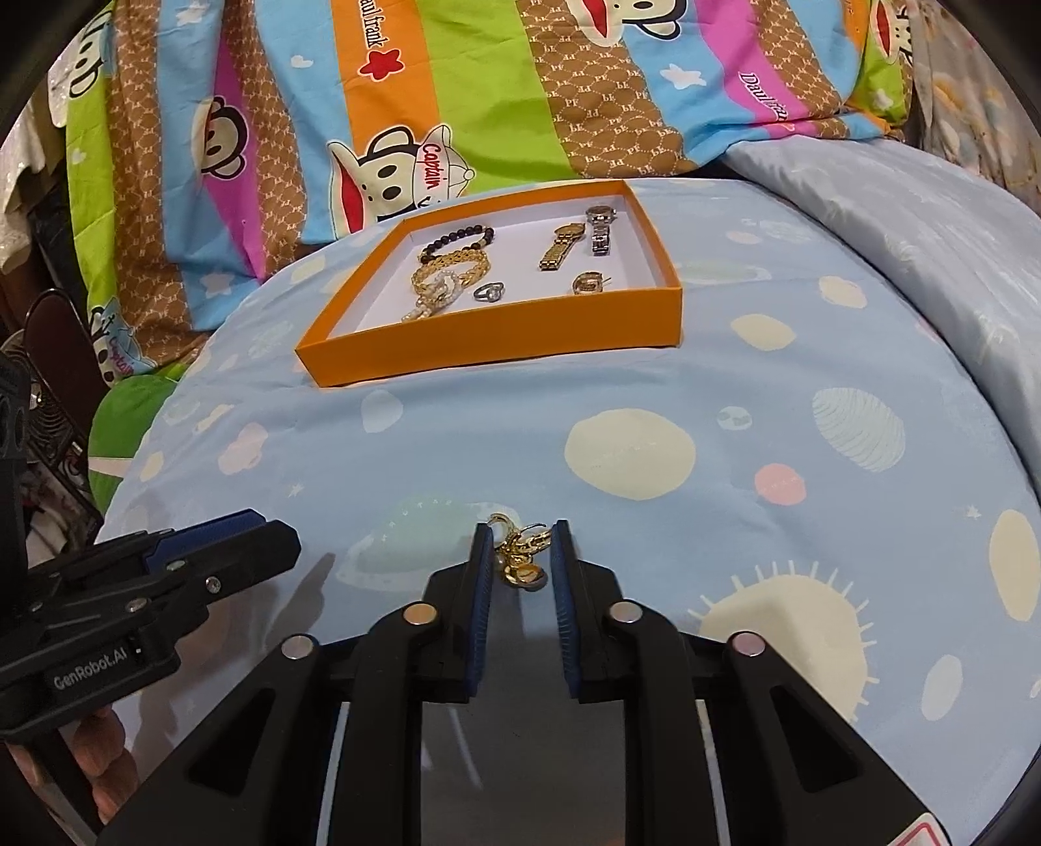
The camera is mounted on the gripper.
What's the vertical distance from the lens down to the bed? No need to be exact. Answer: The camera is at 122 mm.
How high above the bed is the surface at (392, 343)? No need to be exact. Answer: Its height is 22 mm.
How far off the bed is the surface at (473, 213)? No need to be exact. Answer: Its height is 17 mm.
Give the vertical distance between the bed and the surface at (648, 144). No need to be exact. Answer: It's 33 mm up.
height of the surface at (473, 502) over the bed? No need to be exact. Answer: It's 0 mm up.
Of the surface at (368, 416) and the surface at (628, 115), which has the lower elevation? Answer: The surface at (368, 416) is lower.
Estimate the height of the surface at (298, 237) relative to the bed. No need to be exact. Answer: Its height is 22 mm.
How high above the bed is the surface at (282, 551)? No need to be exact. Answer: Its height is 25 mm.
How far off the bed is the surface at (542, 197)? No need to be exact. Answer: Its height is 20 mm.
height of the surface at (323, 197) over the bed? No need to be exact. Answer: Its height is 61 mm.
